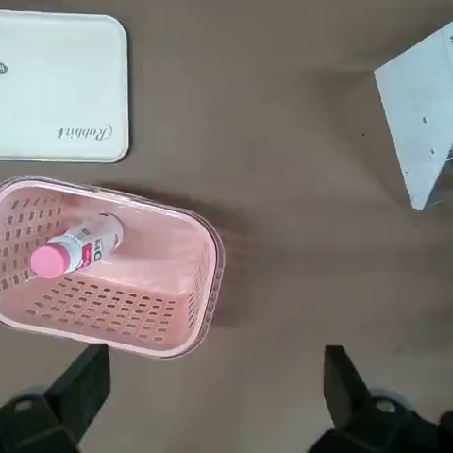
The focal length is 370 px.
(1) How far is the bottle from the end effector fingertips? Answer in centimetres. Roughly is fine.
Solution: approximately 34 cm
